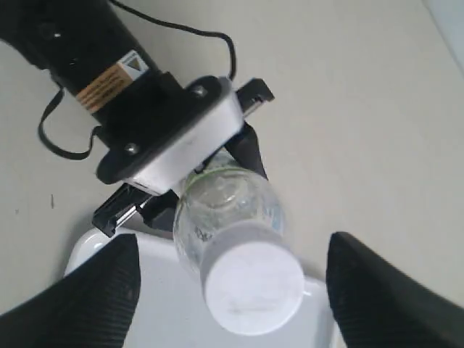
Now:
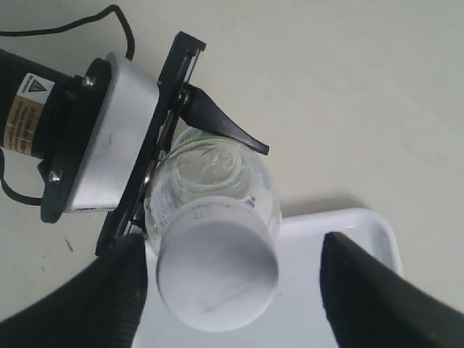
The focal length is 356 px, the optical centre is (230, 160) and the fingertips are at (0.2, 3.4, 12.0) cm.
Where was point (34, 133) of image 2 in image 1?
[112, 98]
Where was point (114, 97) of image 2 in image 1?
[213, 113]
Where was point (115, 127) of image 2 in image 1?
[201, 134]
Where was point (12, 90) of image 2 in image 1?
[113, 57]
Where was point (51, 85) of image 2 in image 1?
[146, 69]
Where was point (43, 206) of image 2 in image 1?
[105, 166]
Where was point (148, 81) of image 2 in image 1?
[238, 111]
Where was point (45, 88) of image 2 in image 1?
[140, 68]
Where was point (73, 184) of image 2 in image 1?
[139, 160]
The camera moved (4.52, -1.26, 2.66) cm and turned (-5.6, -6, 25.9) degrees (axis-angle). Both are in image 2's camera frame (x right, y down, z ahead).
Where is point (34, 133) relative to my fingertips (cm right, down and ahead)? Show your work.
In image 1: (112, 98)
Lens distortion: small
Without the rotation = (112, 98) rotated by (5.6, 6, -25.9) degrees = (127, 114)
Shift in x = 127 - 34 = 93 px
Pixels from centre = 127 - 230 = -103 px
Depth = (focal length * move right - pixels from centre * move ahead) / shift = (356 * 4.52 - (-103) * 2.66) / 93 = (1609.12 - (-273.98)) / 93 = 1883.1 / 93 = 20.2 cm
Right of the camera = (x - centre x) * depth / focal length = (34 - 230) * 20.2 / 356 = -11.1 cm
Down from the camera = (y - centre y) * depth / focal length = (133 - 160) * 20.2 / 356 = -1.5 cm
Offset = (right, down, depth) - fingertips = (-11.1, -1.5, 20.2) - (0.2, 3.4, 12.0) = (-11.3, -4.9, 8.2) cm
Would closing now pinch that exact spot? no
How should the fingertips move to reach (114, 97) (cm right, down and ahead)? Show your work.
In image 1: (213, 113)
Lens distortion: small
Without the rotation = (213, 113) rotated by (5.6, 6, -25.9) degrees = (222, 82)
Shift in x = 222 - 114 = 108 px
Pixels from centre = 222 - 230 = -8 px
Depth = (focal length * move right - pixels from centre * move ahead) / shift = (356 * 4.52 - (-8) * 2.66) / 108 = (1609.12 - (-21.28)) / 108 = 1630.4 / 108 = 15.1 cm
Right of the camera = (x - centre x) * depth / focal length = (114 - 230) * 15.1 / 356 = -4.9 cm
Down from the camera = (y - centre y) * depth / focal length = (97 - 160) * 15.1 / 356 = -2.7 cm
Offset = (right, down, depth) - fingertips = (-4.9, -2.7, 15.1) - (0.2, 3.4, 12.0) = (-5.1, -6.1, 3.1) cm
Would closing now pinch that exact spot? no
